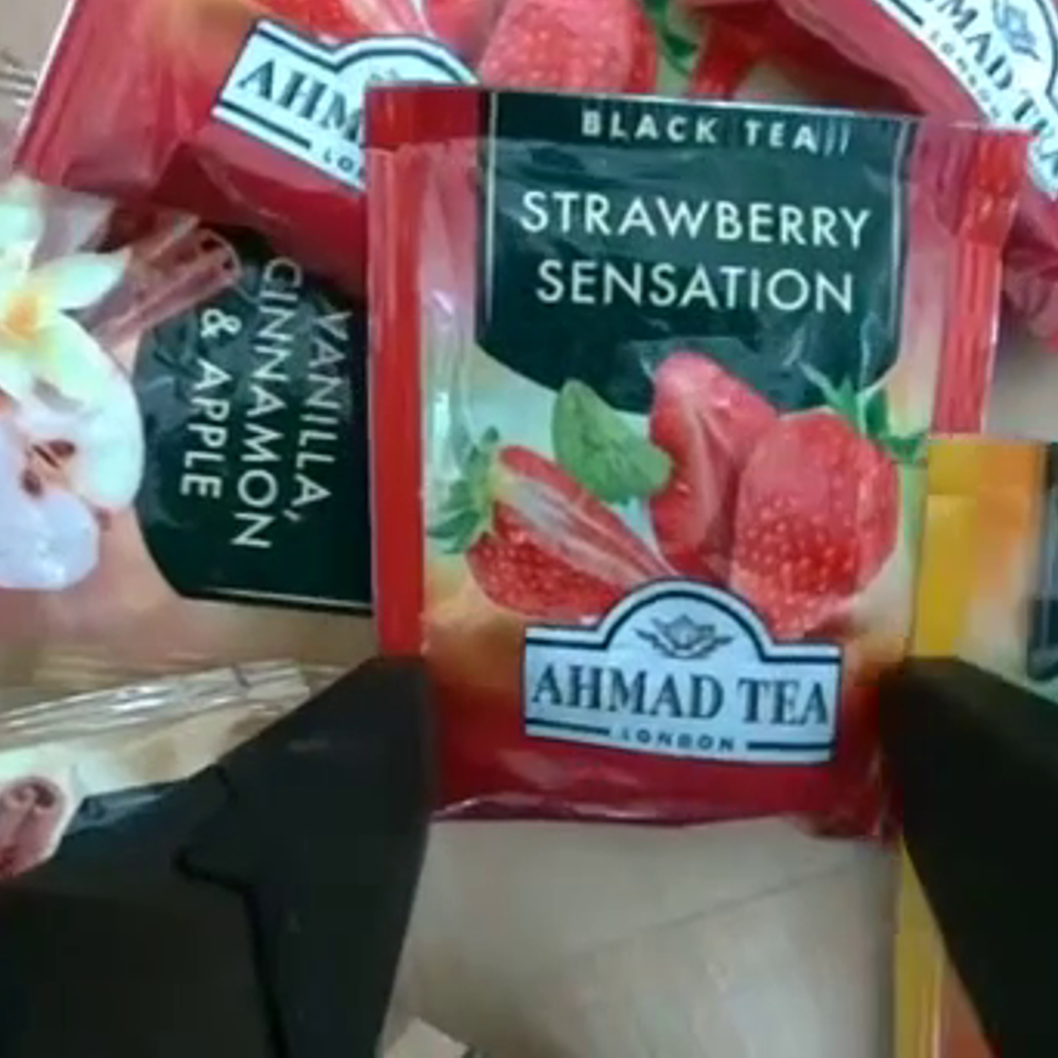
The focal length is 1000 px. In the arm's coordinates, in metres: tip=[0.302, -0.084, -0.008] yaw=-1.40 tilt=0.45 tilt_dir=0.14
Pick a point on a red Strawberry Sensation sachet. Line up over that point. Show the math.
Red Strawberry Sensation sachet: at (697, 409)
Where the gripper would land: (659, 676)
Error right in the picture ≈ 0.000 m
Error up in the picture ≈ 0.025 m
Picture right, in the arm's axes = (cos(yaw), sin(yaw)) = (cos(-1.40), sin(-1.40)) = (0.170, -0.985)
Picture up, in the arm's axes = (-sin(yaw), cos(yaw)) = (0.985, 0.170)
Move = error right × picture right + error up × picture up = 0.000 × (0.170, -0.985) + 0.025 × (0.985, 0.170) = (0.025, 0.004) m
Target = tip + move = (0.302, -0.084) + (0.025, 0.004) = (0.327, -0.080) m
Distance to move = √(0.025² + 0.004²) = 0.025 m
Lined up before the move (within 0.02 m)? 0.025 ≥ 0.02, so no
